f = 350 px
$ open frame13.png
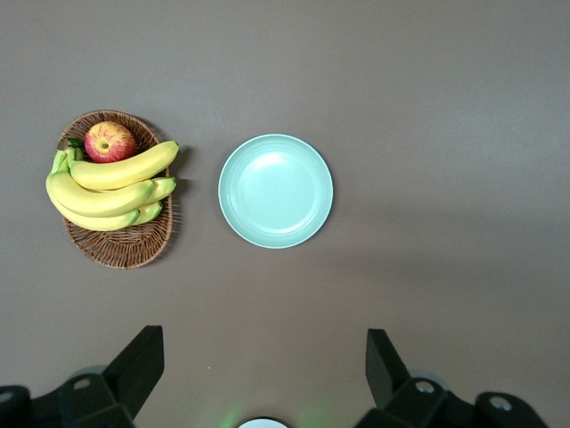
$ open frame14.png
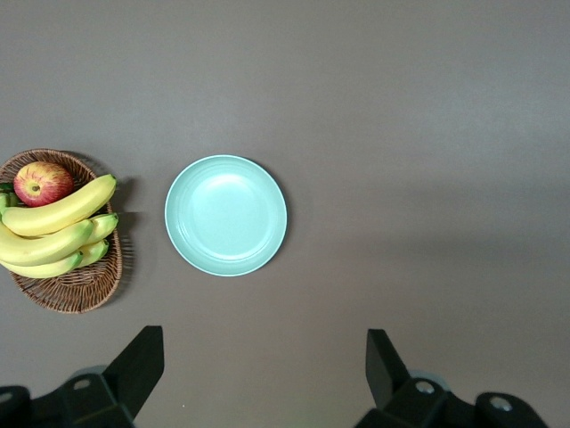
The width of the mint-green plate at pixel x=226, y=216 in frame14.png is 201 mm.
